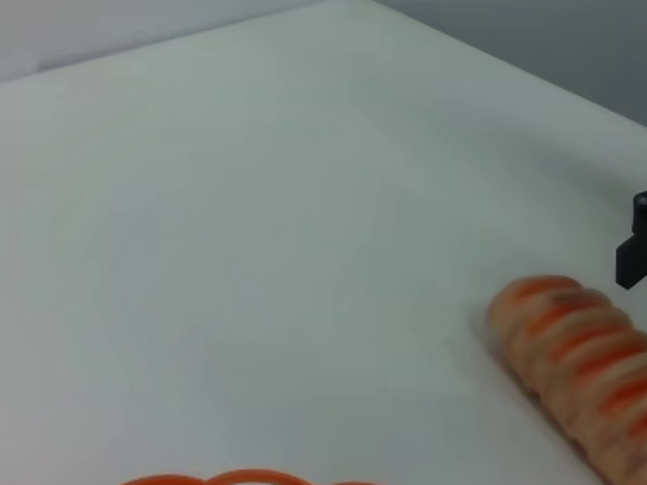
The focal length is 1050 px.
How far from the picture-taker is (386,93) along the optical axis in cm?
69.8

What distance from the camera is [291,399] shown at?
0.39m

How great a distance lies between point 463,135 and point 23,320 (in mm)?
372

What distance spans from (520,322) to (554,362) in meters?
0.03

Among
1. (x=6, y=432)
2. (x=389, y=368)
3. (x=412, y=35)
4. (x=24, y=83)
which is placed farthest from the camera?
(x=412, y=35)

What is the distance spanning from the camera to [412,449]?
1.270 ft

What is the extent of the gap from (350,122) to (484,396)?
0.816 feet

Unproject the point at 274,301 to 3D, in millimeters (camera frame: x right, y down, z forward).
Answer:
(-21, 25, 443)

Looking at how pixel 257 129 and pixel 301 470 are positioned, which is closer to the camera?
pixel 301 470

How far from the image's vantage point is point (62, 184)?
468mm

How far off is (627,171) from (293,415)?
408 millimetres

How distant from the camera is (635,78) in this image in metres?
0.83

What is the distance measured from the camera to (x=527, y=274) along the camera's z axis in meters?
0.54

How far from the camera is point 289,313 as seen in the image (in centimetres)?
43.9

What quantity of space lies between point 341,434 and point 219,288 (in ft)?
0.30

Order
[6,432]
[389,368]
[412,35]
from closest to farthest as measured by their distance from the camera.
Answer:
[6,432] → [389,368] → [412,35]

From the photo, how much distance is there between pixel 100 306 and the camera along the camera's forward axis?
40.0cm

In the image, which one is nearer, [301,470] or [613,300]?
[301,470]

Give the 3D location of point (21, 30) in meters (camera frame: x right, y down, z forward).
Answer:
(-0.152, -0.107, 0.524)

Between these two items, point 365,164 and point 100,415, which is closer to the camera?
point 100,415

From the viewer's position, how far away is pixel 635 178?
27.81 inches

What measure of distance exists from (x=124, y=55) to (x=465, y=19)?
34.8cm

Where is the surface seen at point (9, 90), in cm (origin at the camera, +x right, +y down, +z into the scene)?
(-16.0, -7.8, 53.1)
